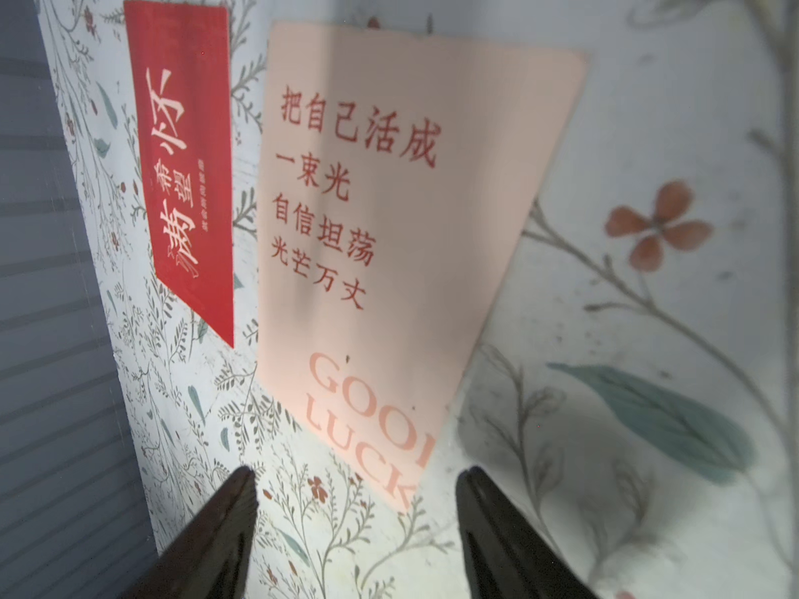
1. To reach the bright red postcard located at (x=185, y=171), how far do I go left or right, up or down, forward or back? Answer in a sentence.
That's 8.9 cm to the left, 6.4 cm up and 11.2 cm forward.
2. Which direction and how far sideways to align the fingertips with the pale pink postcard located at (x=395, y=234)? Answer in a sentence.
That's 0.9 cm to the right.
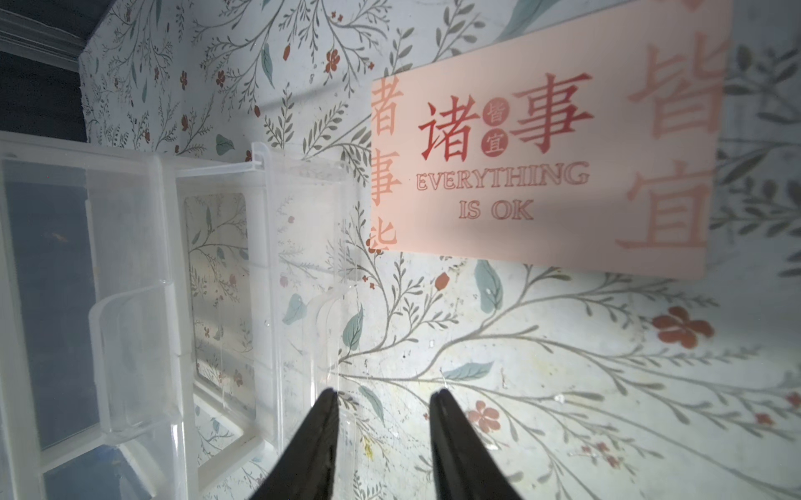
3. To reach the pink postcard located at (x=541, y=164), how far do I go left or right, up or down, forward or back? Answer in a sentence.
That's 6.6 cm to the right, 6.3 cm up and 6.2 cm forward.
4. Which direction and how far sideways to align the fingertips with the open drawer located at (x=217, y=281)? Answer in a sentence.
That's 17.4 cm to the left.
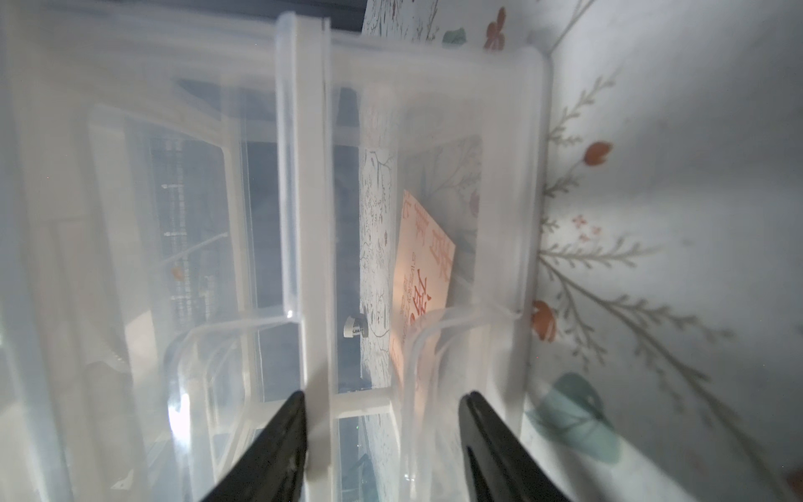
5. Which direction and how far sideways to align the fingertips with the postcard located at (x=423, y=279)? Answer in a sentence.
That's 2.0 cm to the right.
